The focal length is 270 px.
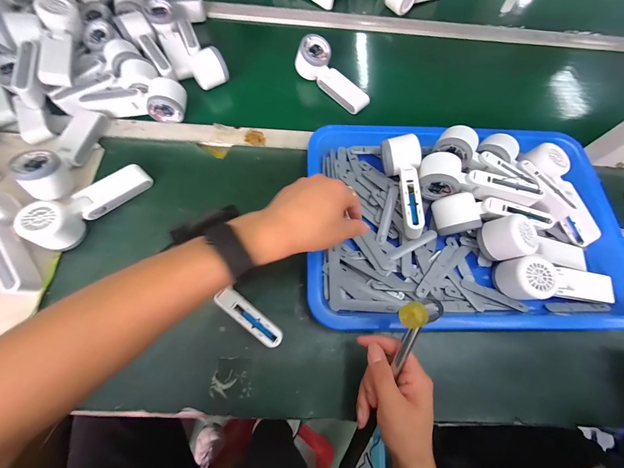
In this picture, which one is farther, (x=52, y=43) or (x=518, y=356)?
(x=52, y=43)

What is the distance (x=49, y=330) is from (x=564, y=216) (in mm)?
612

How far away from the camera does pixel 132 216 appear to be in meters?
0.437

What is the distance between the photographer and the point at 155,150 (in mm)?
452

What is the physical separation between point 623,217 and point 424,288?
41.4 centimetres

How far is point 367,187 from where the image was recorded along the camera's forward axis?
0.432 m

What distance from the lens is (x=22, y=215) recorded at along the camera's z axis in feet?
1.166

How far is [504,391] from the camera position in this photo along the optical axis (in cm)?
34.8

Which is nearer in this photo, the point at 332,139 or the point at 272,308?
the point at 272,308

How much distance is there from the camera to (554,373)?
0.343 m

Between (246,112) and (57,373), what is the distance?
569 millimetres

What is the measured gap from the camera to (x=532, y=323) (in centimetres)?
36.0

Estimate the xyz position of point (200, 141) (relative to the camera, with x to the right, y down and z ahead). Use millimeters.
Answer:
(-197, -165, 474)

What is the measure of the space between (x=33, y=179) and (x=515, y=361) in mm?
711

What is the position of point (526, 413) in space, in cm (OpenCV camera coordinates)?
(27.2, 22.8, 33.9)

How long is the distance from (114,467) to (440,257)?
644mm

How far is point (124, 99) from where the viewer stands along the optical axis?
18.14 inches

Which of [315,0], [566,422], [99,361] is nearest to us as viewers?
[99,361]

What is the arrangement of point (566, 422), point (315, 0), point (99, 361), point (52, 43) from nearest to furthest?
point (99, 361), point (566, 422), point (52, 43), point (315, 0)

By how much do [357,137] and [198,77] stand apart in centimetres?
32.4

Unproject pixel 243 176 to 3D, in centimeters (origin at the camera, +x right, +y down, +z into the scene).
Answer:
(-12.0, -10.1, 47.1)

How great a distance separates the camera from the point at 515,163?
428mm
